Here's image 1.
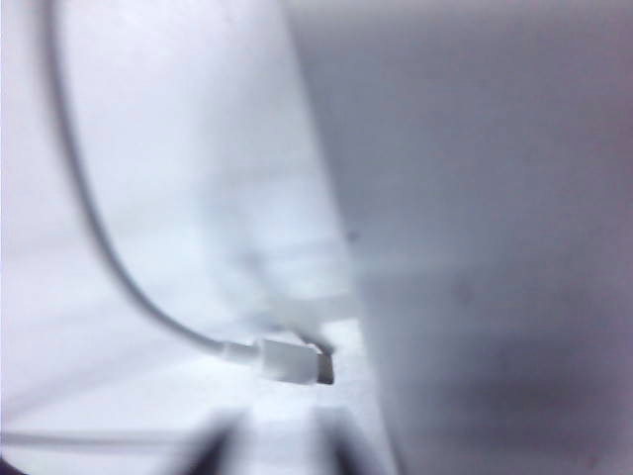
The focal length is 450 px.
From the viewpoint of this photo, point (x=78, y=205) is 11.0 cm away.
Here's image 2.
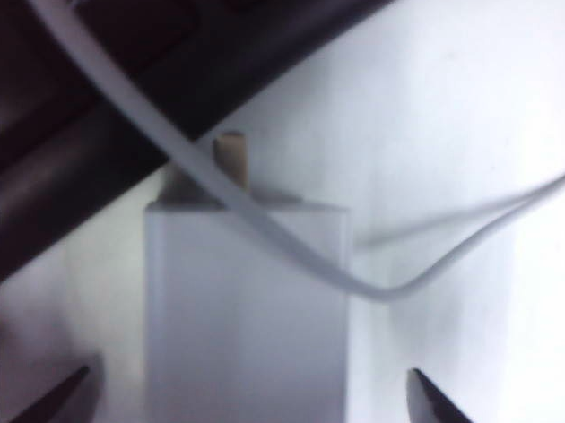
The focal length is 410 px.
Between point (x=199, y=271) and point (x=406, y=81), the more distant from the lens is point (x=406, y=81).
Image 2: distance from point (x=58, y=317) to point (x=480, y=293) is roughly 12.6 cm
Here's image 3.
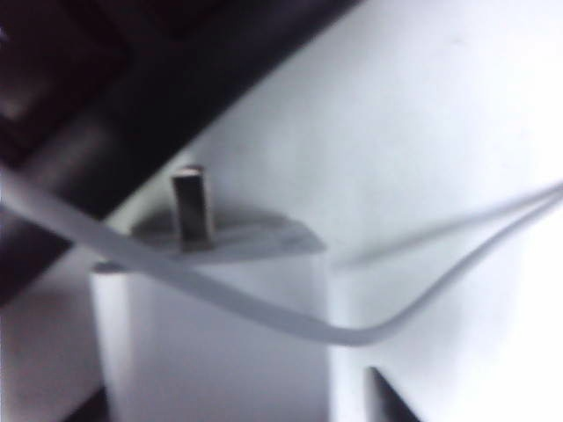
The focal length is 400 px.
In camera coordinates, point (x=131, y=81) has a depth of 6.7 cm.
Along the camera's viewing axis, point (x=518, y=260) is 11.9 cm out.
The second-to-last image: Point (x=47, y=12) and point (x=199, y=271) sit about 5.3 cm from each other.
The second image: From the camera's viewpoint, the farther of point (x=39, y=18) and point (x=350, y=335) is point (x=350, y=335).
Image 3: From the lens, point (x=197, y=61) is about 6.8 cm away.
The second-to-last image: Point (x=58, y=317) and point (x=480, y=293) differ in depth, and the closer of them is point (x=58, y=317).
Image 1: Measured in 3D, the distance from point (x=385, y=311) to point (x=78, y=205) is 7.9 cm.
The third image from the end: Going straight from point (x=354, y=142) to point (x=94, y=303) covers 8.2 cm.
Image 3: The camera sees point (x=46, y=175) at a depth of 6.8 cm.
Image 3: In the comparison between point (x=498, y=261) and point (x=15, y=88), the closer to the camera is point (x=15, y=88).
